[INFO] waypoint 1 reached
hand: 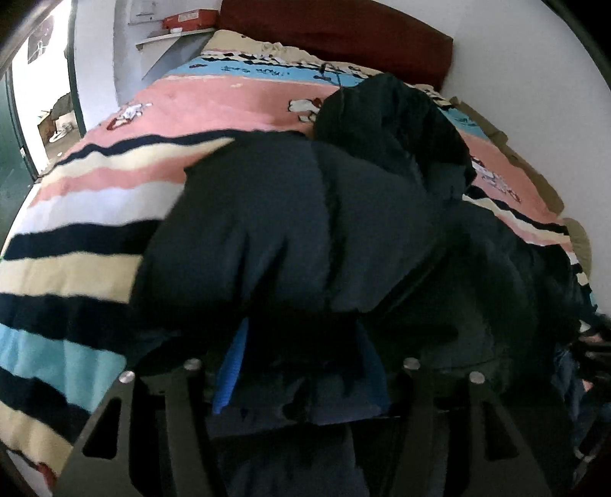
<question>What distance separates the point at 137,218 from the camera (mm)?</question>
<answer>It's about 170 mm away.</answer>
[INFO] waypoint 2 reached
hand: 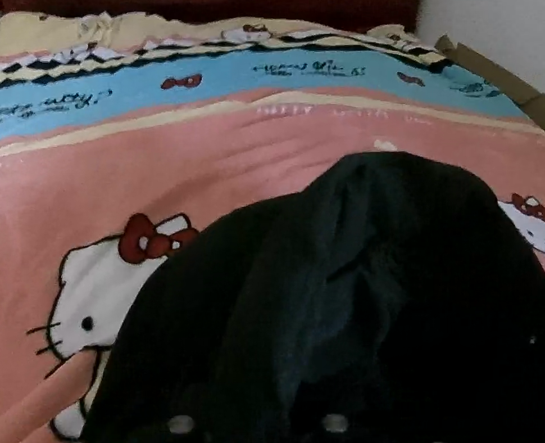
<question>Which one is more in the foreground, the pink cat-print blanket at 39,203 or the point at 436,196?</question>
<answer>The point at 436,196 is nearer.</answer>
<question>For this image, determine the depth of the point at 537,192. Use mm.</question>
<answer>Around 476 mm.</answer>
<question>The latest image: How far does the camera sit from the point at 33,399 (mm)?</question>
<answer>Around 154 mm.</answer>
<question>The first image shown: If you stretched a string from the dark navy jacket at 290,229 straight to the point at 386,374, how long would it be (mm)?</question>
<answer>Looks like 70 mm.</answer>
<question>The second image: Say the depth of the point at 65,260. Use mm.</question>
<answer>It's about 250 mm away.</answer>
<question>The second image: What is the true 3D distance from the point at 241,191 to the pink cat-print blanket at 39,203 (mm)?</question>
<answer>roughly 212 mm</answer>
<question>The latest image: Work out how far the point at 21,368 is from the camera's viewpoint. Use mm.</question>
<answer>Depth: 168 mm.</answer>
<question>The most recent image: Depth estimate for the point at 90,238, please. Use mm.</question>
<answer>Its depth is about 271 mm.</answer>
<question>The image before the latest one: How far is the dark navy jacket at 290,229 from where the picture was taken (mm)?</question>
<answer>Its depth is about 101 mm.</answer>
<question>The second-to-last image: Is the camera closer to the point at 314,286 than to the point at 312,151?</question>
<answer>Yes</answer>
